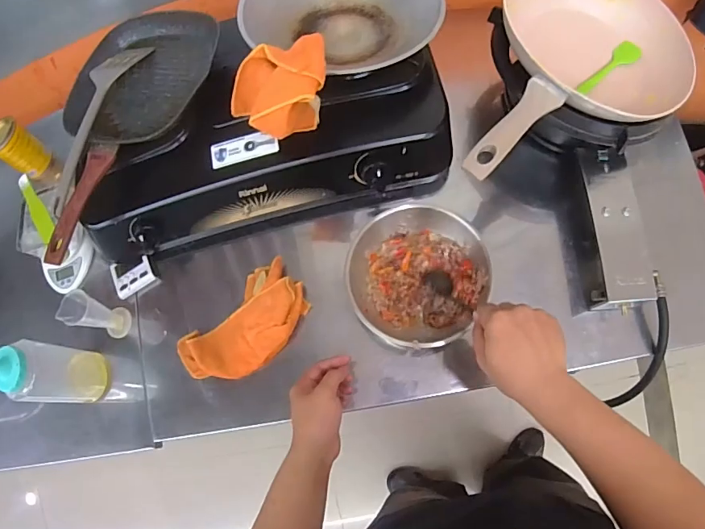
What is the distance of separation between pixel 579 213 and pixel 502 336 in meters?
0.42

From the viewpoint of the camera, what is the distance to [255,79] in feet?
1.84

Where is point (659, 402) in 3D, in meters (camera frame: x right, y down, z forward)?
(1.077, 0.452, 1.462)

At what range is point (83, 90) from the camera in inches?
26.57

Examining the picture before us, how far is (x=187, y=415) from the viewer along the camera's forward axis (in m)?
0.71

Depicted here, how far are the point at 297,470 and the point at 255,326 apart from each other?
24.6cm

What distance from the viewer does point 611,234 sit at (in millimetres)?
652

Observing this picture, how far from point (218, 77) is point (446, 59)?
47.6 cm

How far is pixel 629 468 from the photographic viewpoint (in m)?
0.37

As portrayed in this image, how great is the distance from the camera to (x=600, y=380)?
1.63 m

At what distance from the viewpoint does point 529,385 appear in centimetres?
44.8

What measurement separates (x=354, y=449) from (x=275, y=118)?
1150 millimetres

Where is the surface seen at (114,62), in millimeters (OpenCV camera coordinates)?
(-387, -343, 698)

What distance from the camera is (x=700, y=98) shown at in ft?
4.76

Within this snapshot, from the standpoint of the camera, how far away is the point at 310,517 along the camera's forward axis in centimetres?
49.4

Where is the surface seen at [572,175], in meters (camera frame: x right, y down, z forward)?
(0.370, -0.166, 0.791)

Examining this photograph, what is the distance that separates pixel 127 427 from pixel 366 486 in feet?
3.15

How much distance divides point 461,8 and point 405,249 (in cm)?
58.3
